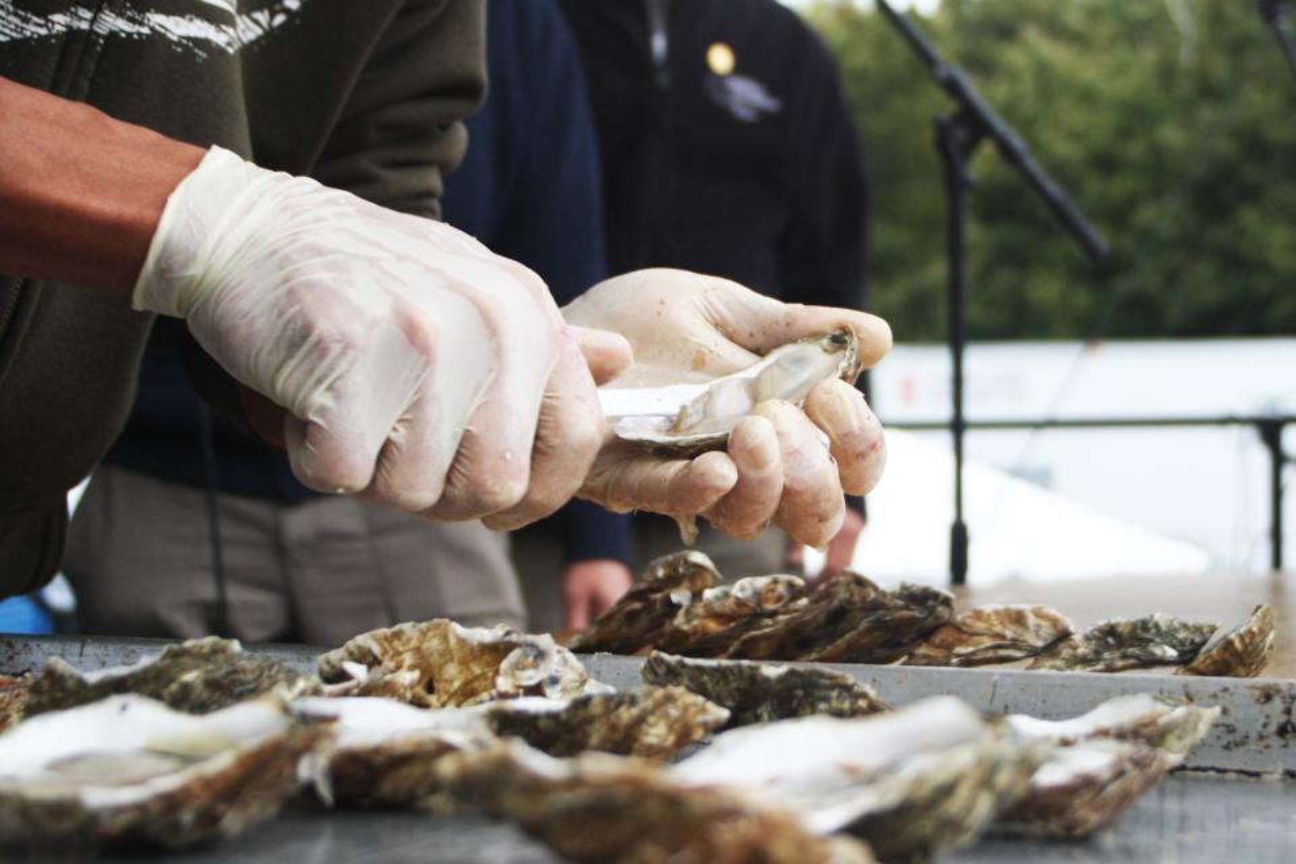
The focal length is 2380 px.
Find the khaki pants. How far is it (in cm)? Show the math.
Location: (274, 567)
Edges: (68, 551), (513, 579)
Apparent size = √((513 − 68)² + (579 − 551)²) = 446 px
Physical size ≈ 30.5 cm
Depth = focal length × physical size ÷ apparent size = 2380 × 30.5 ÷ 446 = 162.8 cm
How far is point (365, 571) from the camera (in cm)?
165.3
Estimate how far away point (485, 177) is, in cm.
171.6
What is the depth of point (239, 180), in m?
0.889
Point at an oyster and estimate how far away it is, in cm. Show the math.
Location: (172, 679)
Edges: (29, 690), (315, 679)
Apparent size = √((315 − 29)² + (690 − 679)²) = 286 px
Physical size ≈ 9.1 cm
Depth = focal length × physical size ÷ apparent size = 2380 × 9.1 ÷ 286 = 75.7 cm
